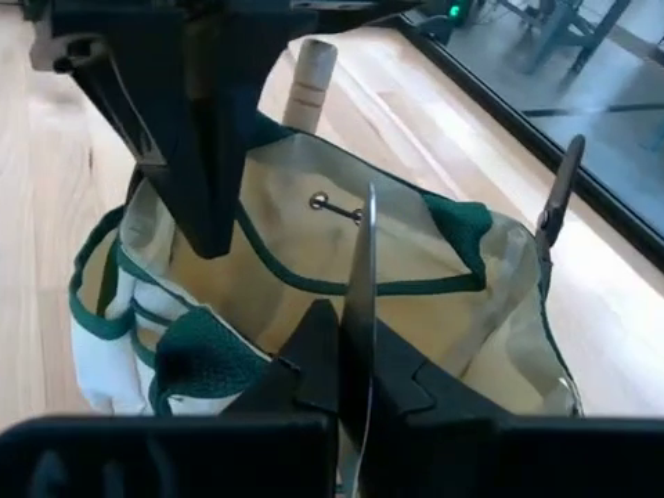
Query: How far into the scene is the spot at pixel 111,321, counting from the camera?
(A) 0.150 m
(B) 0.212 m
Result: (A) 0.150 m
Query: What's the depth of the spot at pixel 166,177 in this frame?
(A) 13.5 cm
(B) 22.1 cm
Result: (A) 13.5 cm
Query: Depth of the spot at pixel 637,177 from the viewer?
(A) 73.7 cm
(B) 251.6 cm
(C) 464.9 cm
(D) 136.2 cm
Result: (B) 251.6 cm
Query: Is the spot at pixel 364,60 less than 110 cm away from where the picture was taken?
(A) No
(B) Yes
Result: (B) Yes
